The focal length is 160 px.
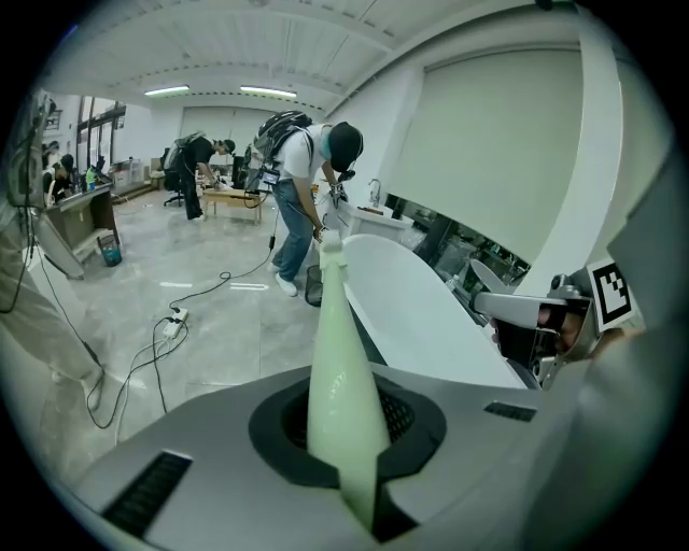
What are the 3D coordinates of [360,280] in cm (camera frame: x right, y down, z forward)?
(8.7, 2.4, 93.5)

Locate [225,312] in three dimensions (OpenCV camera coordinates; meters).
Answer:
(-0.833, 0.254, 0.971)

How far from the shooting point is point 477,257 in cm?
183.9

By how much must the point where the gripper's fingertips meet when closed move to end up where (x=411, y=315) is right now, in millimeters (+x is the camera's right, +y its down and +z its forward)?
(410, 195, 852)

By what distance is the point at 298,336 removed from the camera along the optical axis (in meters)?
1.020

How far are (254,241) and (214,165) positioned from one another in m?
4.138

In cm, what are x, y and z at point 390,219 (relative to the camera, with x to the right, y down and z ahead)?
(30.9, -39.3, 105.5)

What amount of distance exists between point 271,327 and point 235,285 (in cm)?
52.4

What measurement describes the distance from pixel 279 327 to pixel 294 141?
1.154 meters

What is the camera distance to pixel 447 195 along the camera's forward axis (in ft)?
3.367

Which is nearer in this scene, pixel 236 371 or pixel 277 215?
pixel 236 371

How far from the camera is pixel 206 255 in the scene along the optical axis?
1368mm

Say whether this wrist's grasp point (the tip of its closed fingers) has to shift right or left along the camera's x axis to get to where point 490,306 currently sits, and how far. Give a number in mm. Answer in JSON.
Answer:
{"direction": "right", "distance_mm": 149}

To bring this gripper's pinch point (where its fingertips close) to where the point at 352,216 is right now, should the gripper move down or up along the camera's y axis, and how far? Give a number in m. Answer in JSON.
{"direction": "up", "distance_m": 0.437}

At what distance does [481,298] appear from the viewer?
150 millimetres

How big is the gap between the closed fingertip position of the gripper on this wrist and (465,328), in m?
0.918

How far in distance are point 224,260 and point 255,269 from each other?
36.1 centimetres

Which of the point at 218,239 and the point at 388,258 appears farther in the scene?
the point at 218,239

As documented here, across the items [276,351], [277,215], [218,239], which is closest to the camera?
[276,351]

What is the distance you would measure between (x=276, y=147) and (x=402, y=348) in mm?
1468

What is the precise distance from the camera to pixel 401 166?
1.430 m

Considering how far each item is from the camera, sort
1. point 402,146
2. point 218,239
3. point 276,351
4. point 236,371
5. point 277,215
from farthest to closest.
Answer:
point 277,215 > point 218,239 > point 402,146 > point 276,351 > point 236,371

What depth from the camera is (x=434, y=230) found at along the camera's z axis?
125.0 centimetres

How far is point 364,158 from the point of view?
178.3 centimetres

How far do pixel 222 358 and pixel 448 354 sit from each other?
1269mm

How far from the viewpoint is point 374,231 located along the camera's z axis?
1.116 metres

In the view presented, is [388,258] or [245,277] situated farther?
[245,277]
